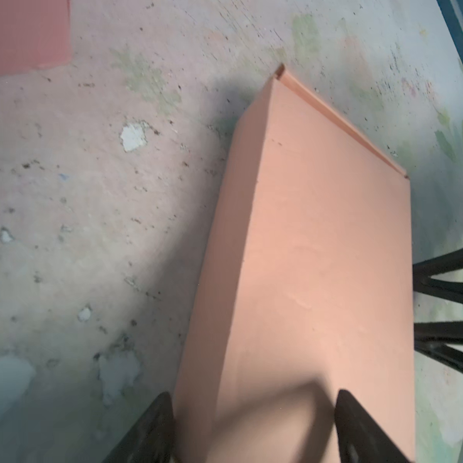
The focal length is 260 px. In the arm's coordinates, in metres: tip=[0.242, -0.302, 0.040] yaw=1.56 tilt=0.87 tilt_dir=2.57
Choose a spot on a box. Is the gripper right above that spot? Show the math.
Box: at (313, 240)
Going straight down, the gripper lands at: (250, 403)
Gap right in the picture: about 0.022 m
Gap up in the picture: about 0.058 m
Picture right, in the arm's axes = (cos(yaw), sin(yaw)) = (cos(1.56), sin(1.56)) = (0.011, 1.000)
Picture up, in the arm's axes = (-sin(yaw), cos(yaw)) = (-1.000, 0.011)
Move = gap right * picture right + gap up * picture up = 0.022 * (0.011, 1.000) + 0.058 * (-1.000, 0.011) = (-0.058, 0.023) m
Goal = tip + move = (0.242, -0.302) + (-0.058, 0.023) = (0.184, -0.279) m
Distance to move = sqrt((-0.058)^2 + 0.023^2) = 0.062 m
Lined up (within 0.02 m)? 0.062 >= 0.02, so no
